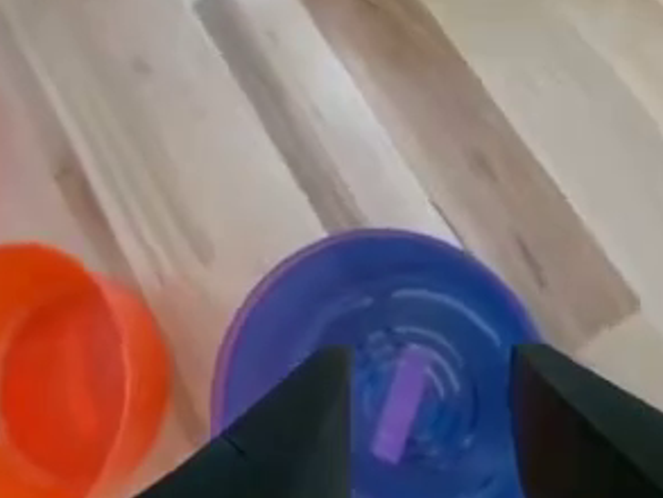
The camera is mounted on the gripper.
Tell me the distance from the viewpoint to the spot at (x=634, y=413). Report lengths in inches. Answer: It's about 3.1 in away.
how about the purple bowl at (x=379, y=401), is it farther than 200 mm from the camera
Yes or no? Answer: Yes.
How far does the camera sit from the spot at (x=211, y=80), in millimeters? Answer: Looks like 347 mm.
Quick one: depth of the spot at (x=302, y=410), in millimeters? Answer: Roughly 81 mm from the viewpoint.
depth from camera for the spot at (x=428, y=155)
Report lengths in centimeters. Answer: Depth: 30.4 cm.
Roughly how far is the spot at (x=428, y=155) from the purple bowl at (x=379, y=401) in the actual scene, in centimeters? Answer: They're about 10.2 cm apart.
